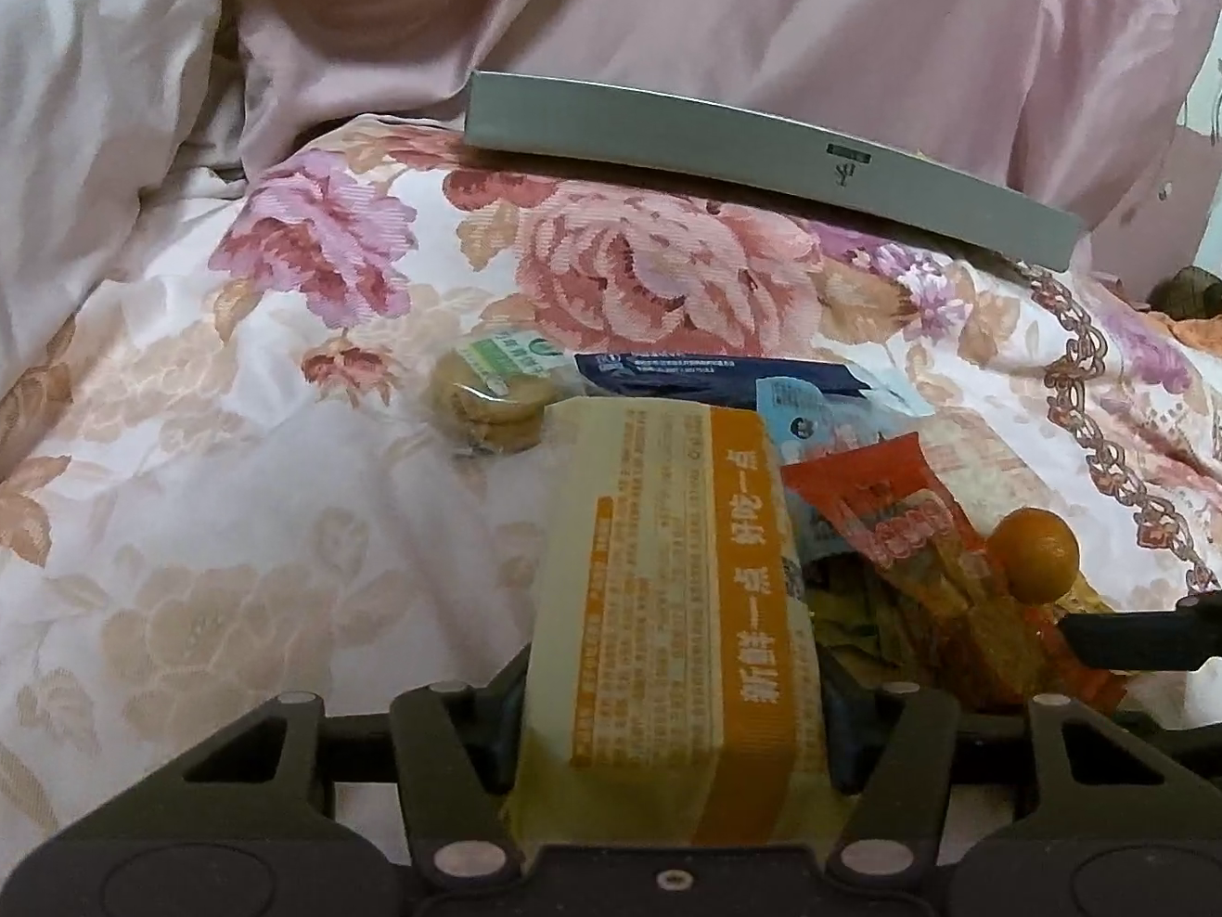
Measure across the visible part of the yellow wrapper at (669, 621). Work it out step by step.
True size ≈ 5.0 cm
Opposite edges: (536, 623), (809, 620)
Size in pixels = √((809 − 536)² + (623 − 620)²) = 273 px
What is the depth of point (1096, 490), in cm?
32.6
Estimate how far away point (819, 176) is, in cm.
30.5
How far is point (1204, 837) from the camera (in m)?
0.049
